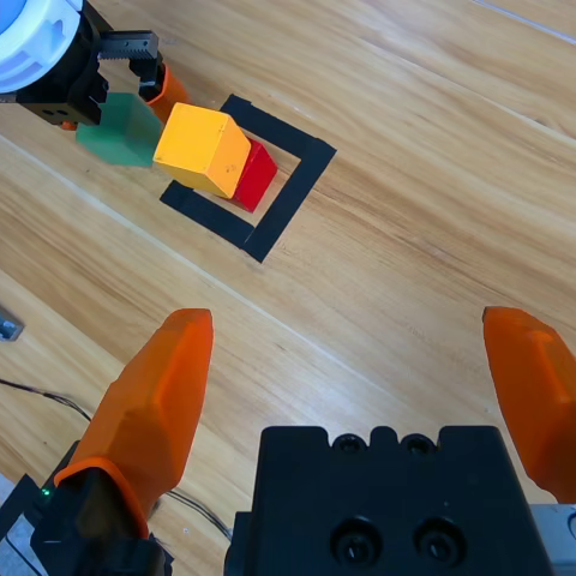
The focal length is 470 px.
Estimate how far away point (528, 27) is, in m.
0.34
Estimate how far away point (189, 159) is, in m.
0.28
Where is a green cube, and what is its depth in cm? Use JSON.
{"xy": [126, 137], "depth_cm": 34.0}
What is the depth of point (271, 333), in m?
0.34
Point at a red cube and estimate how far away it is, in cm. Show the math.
Pixel: (259, 173)
Edge pixels: (247, 209), (264, 147)
Size in pixels = sqrt((264 - 247)^2 + (209 - 147)^2) = 64 px
Actual size: about 4.6 cm
Distance = focal length * actual size / size in pixels = 470 * 4.6 / 64 = 33.8 cm
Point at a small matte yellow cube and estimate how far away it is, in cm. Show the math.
Pixel: (203, 149)
Edge pixels: (162, 134), (244, 163)
Size in pixels = sqrt((244 - 162)^2 + (163 - 134)^2) = 87 px
Actual size: about 5.2 cm
Distance = focal length * actual size / size in pixels = 470 * 5.2 / 87 = 28.1 cm
